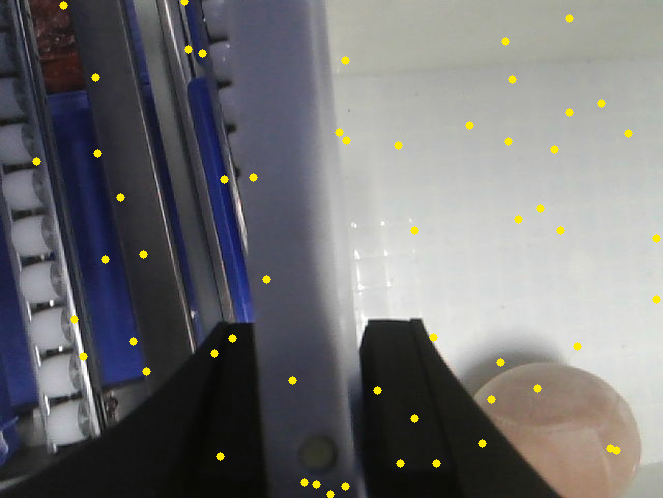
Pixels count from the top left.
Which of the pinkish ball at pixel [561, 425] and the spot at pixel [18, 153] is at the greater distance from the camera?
The spot at pixel [18, 153], it's more distant.
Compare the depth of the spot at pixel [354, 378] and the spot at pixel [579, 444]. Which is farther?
The spot at pixel [579, 444] is the more distant one.
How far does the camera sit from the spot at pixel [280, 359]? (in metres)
0.075 m from the camera.
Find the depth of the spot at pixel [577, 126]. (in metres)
It's 0.309 m away.
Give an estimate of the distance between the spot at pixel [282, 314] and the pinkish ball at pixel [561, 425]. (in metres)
My estimate is 0.183 m.
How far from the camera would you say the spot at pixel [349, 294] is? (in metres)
Roughly 0.077 m from the viewpoint.
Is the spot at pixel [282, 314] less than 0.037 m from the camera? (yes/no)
No.
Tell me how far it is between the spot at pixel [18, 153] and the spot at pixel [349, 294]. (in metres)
0.389 m or so.
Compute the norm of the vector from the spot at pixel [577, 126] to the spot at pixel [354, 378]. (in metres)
They're about 0.287 m apart.
